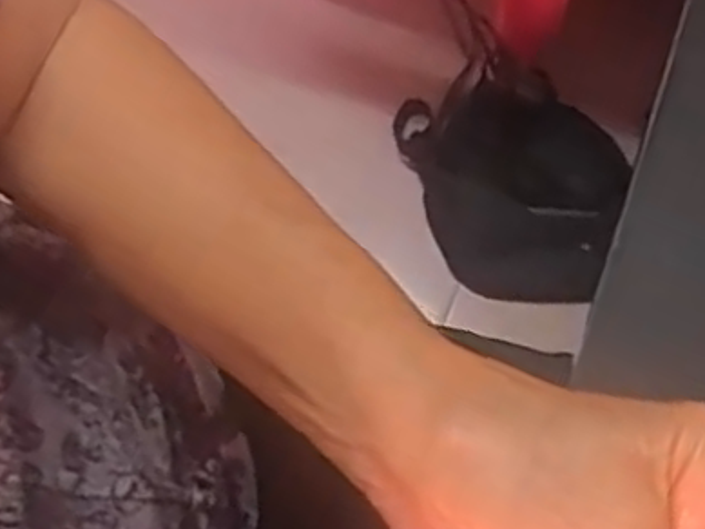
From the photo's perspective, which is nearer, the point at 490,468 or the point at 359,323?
the point at 490,468

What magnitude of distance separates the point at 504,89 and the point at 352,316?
0.934m

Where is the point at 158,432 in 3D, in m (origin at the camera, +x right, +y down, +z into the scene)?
(-0.072, 0.063, 0.406)

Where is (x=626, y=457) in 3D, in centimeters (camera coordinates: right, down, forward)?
(6.2, 4.4, 22.9)

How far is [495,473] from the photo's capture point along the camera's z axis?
0.233m

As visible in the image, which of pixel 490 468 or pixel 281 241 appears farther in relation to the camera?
pixel 281 241

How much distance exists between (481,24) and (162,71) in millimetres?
825

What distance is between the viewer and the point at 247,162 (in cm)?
31.1

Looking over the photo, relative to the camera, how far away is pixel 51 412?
36.4cm

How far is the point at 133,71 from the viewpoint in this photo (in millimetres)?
348

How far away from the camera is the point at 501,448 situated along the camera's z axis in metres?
0.235

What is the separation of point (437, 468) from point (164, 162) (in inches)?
5.28

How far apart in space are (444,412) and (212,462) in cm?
22.0

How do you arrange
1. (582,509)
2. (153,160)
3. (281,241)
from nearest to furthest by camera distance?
(582,509)
(281,241)
(153,160)

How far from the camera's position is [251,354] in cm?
29.1

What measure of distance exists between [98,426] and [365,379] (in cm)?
15.3

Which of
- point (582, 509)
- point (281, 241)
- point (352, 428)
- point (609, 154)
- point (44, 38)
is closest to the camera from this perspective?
point (582, 509)

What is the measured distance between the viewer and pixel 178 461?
41.5 centimetres

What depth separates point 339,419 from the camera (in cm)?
26.6

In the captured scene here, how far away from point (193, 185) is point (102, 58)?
0.073 metres

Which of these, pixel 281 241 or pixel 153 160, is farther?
pixel 153 160

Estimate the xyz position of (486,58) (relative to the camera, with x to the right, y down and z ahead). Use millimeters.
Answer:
(151, -231, 1140)

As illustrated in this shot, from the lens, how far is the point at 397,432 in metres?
0.247
